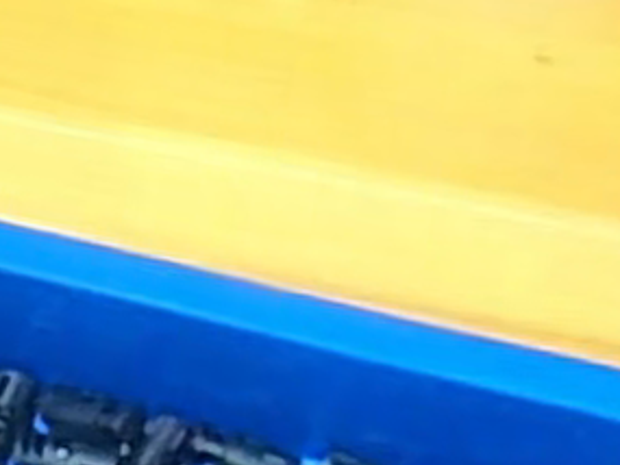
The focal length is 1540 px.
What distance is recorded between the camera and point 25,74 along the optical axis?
1.895ft

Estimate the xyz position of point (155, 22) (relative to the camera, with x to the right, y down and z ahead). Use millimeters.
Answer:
(-62, -84, 612)

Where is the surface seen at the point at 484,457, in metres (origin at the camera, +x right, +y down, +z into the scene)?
(0.043, 0.057, 0.399)

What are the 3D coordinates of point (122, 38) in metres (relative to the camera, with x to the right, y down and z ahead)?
(-0.074, -0.077, 0.602)

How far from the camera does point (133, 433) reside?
1.282ft

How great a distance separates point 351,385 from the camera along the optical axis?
1.322 ft

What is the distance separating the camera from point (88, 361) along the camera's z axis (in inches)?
15.84

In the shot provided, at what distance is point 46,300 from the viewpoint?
398 millimetres

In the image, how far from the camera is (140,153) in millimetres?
564

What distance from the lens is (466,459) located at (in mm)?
400

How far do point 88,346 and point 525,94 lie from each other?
0.272 meters

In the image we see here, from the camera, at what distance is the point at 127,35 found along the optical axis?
0.604 m

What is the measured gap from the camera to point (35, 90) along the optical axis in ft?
1.889

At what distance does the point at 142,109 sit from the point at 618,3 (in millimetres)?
202
